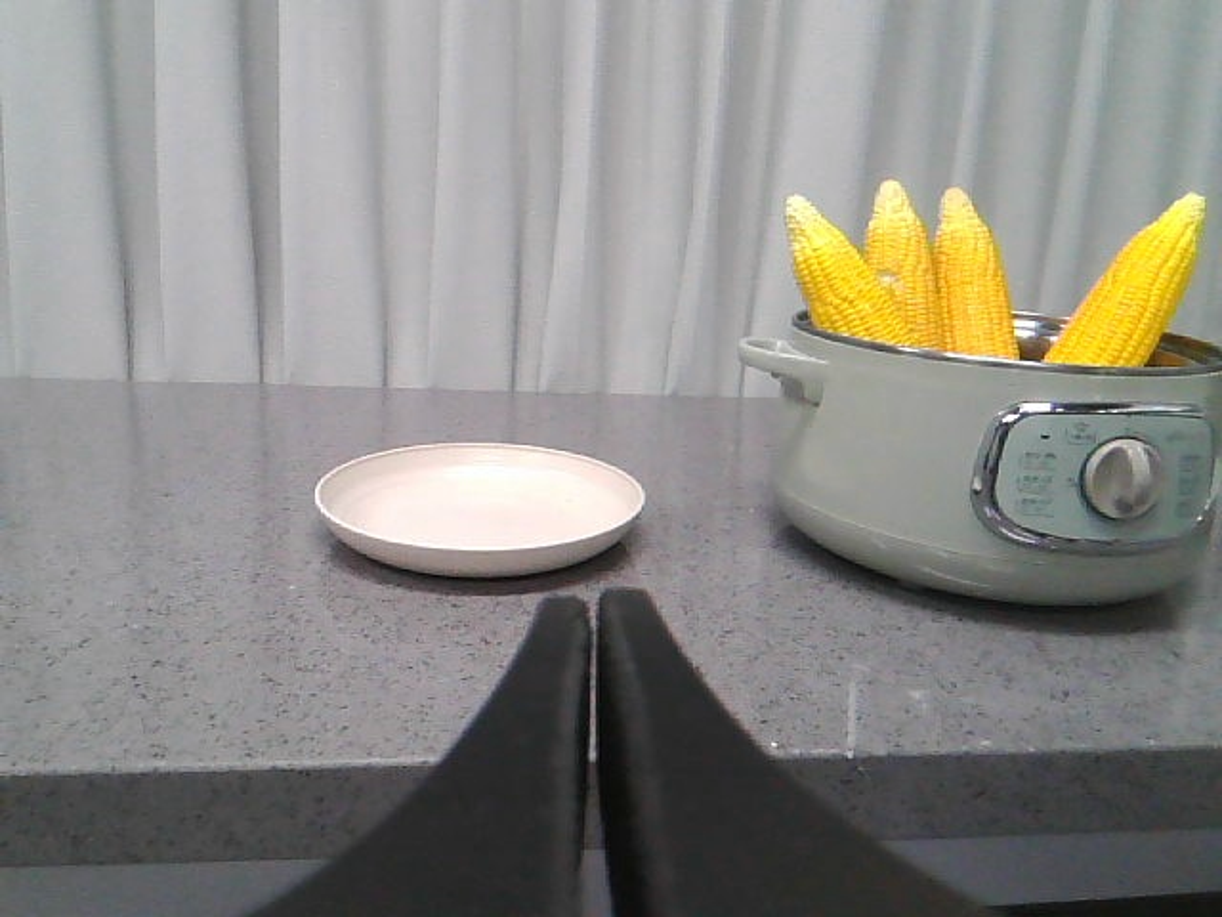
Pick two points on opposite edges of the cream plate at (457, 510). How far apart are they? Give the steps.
Real size ~ 19.0 cm
Edges: (319, 510), (640, 510)
Size in pixels = 640 - 319 = 321 px
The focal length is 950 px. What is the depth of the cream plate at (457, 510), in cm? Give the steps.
Distance from the camera = focal length * real size / size in pixels = 950 * 19.0 / 321 = 56.2 cm
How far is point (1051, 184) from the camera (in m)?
0.99
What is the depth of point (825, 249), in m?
0.57
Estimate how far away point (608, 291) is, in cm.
97.8
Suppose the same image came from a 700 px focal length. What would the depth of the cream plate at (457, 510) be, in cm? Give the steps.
Distance from the camera = focal length * real size / size in pixels = 700 * 19.0 / 321 = 41.4 cm
